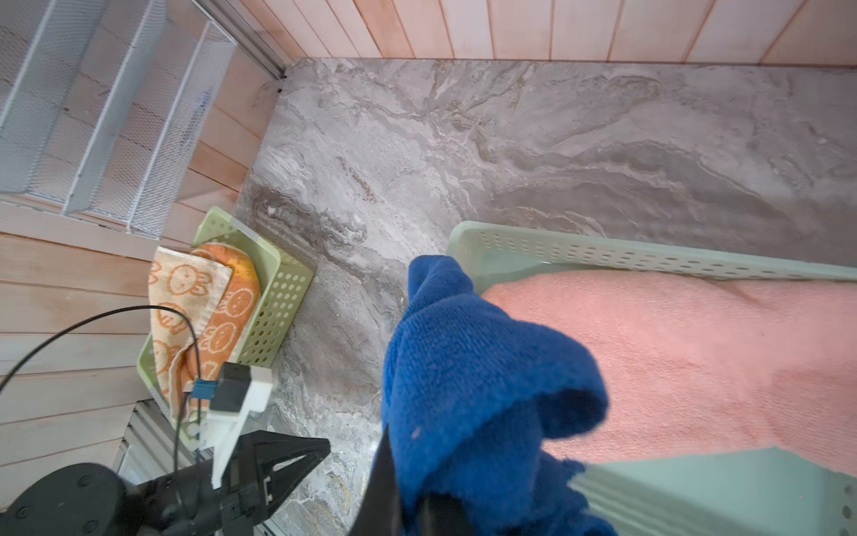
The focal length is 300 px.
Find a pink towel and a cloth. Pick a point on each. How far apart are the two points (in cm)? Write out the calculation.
Pink towel: at (727, 362), depth ≈ 27.7 cm
Cloth: at (189, 280), depth ≈ 48.7 cm
Difference across the image ≈ 65.4 cm
Depth difference = 48.7 − 27.7 = 21.0 cm
Distance = √(difference across the image² + depth difference²) = √(65.4² + 21.0²) = 68.7 cm
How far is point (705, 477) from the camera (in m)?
0.270
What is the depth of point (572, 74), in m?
0.383
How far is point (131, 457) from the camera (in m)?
0.595
